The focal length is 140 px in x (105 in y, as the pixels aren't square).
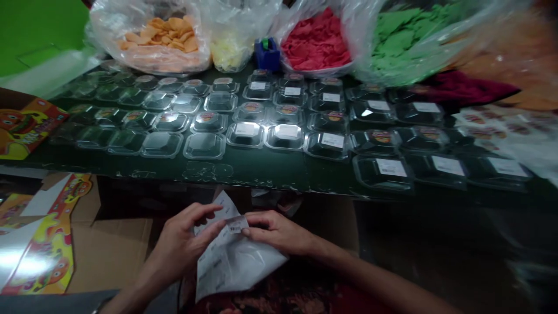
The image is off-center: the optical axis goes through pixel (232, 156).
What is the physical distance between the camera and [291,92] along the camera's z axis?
34.4cm

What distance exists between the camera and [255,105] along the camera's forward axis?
1.070ft

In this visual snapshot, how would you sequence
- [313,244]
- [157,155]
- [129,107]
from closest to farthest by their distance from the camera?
[313,244]
[157,155]
[129,107]

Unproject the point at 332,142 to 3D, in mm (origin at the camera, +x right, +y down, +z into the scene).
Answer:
(192, -36, 261)

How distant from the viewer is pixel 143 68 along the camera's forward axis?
43.3 cm

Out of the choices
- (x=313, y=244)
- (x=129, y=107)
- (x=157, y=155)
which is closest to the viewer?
(x=313, y=244)

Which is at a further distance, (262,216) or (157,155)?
(157,155)

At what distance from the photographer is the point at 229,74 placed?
0.49 m

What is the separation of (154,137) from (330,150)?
1.276 feet

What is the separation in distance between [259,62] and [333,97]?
285mm

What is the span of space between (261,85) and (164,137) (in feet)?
1.02

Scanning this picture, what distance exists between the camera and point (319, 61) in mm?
414

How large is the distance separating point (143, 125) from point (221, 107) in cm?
20.5

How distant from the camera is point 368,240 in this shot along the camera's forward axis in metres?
0.81

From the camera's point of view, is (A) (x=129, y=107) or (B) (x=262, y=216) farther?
(A) (x=129, y=107)

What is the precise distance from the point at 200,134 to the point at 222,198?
0.722ft

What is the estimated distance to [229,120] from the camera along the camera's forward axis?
0.34 metres

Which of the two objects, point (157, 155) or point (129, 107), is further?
point (129, 107)

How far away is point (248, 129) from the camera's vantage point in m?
0.29

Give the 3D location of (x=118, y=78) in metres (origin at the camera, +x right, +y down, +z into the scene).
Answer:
(-0.360, -0.330, 0.430)

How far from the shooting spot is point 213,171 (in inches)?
10.69

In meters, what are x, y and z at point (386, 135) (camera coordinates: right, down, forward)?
(0.299, -0.056, 0.264)

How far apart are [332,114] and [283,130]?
126mm
